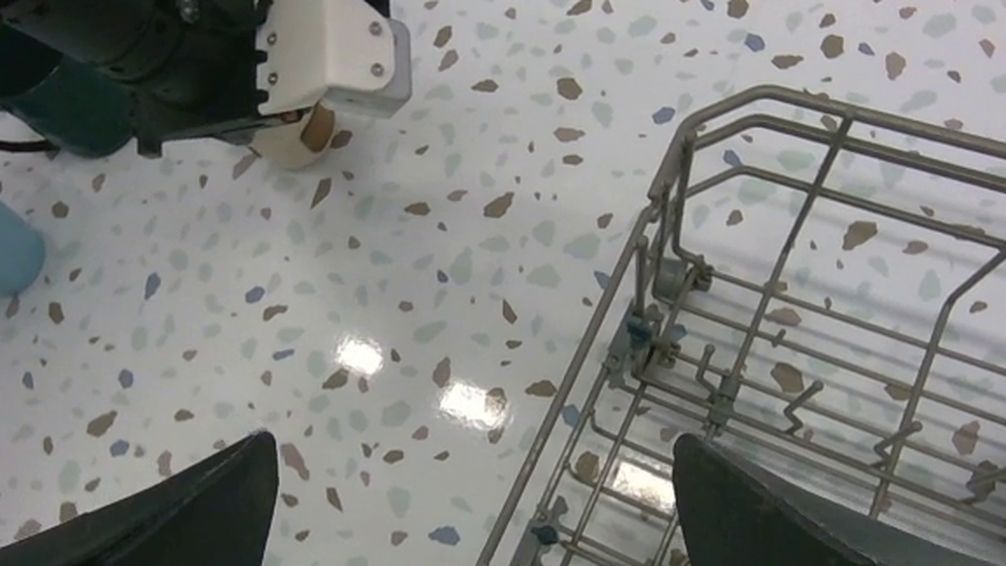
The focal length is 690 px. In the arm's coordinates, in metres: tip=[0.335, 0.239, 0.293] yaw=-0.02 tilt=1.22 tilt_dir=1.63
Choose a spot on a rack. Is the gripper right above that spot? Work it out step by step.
Rack: at (813, 296)
Where the gripper would land: (557, 530)
Gap right in the picture ≈ 0.150 m
Gap up in the picture ≈ 0.147 m
Picture right, in the arm's axes = (cos(yaw), sin(yaw)) = (cos(-0.02), sin(-0.02)) = (1.000, -0.020)
Picture up, in the arm's axes = (-sin(yaw), cos(yaw)) = (0.020, 1.000)
Move = gap right · picture right + gap up · picture up = 0.150 · (1.000, -0.020) + 0.147 · (0.020, 1.000) = (0.153, 0.144) m
Goal = tip + move = (0.335, 0.239) + (0.153, 0.144) = (0.488, 0.383) m
Length of the move = √(0.153² + 0.144²) = 0.210 m
Lined up (within 0.02 m)? 0.210 ≥ 0.02, so no
